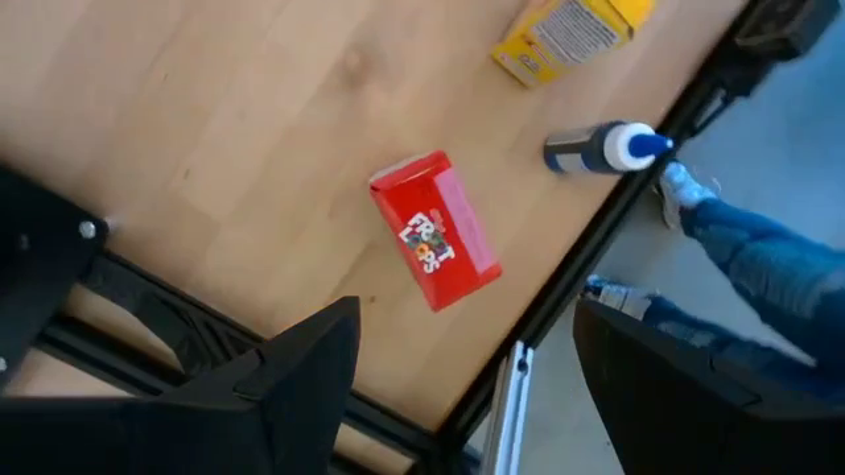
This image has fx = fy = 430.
[request] gripper aperture needed for the carton?
[reply] 0.040 metres
[request] Give me the depth of the carton.
[reply] 0.209 metres
[request] What is the true length of the carton, not its size in pixels?
[reply] 0.073 metres
